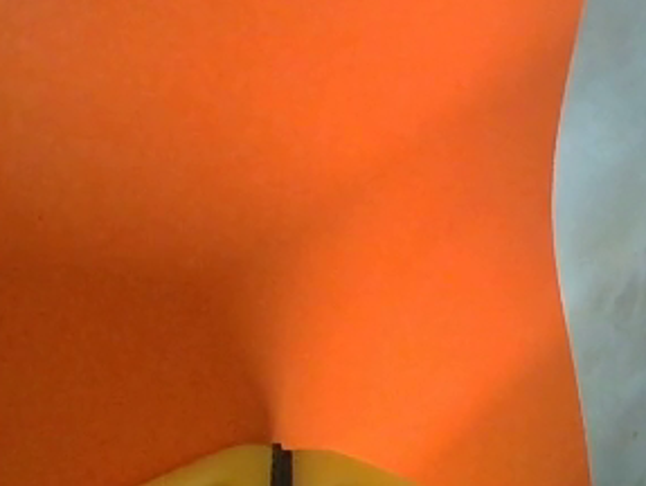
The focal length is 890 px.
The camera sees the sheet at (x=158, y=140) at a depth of eight centimetres.
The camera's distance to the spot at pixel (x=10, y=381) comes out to seven centimetres.
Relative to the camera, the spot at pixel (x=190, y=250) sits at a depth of eight centimetres.
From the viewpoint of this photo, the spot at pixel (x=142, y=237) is eight centimetres away.
